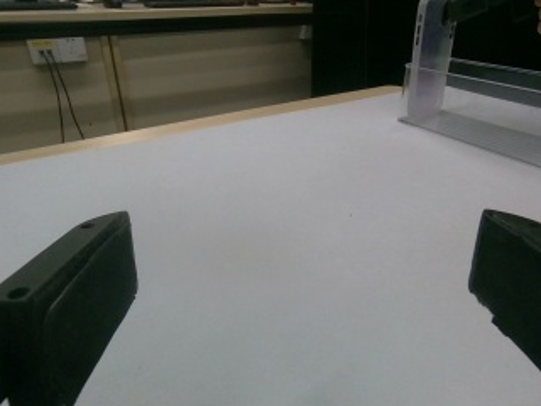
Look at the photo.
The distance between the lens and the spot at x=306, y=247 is 260 mm.
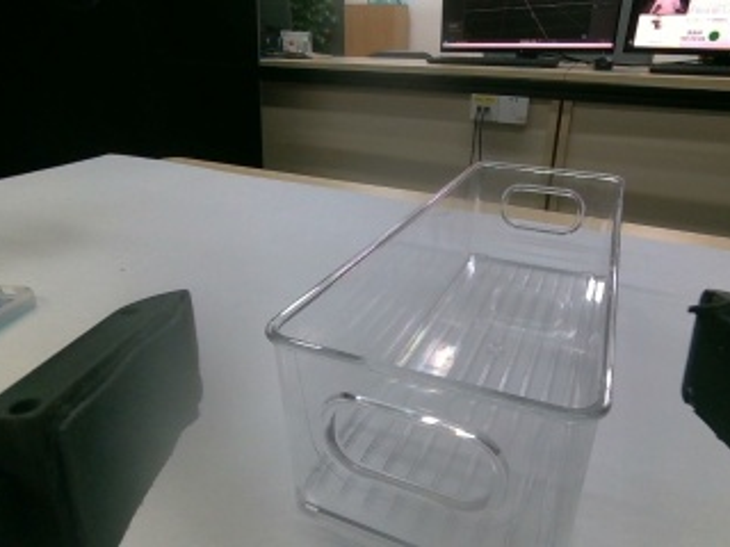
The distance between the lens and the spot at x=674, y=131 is 1288 mm.
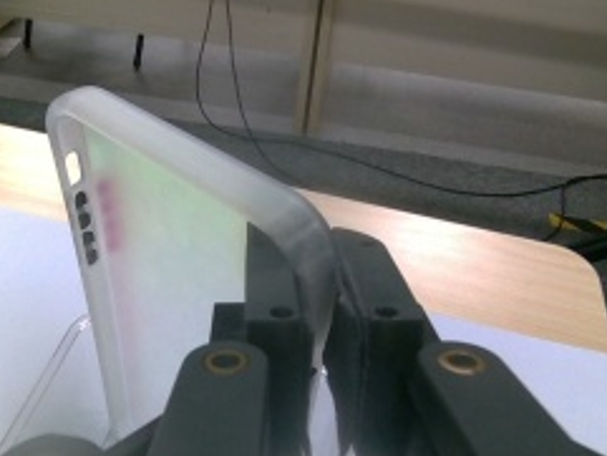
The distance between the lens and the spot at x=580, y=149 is 1704 mm.
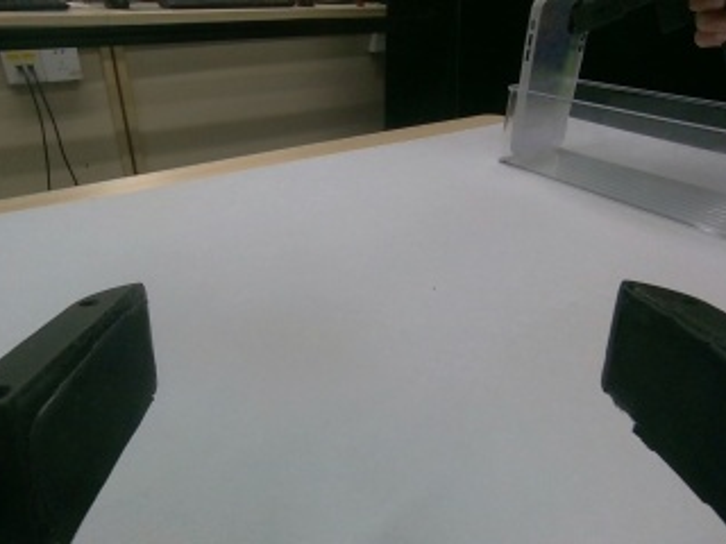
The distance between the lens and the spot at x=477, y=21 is 1316 mm.
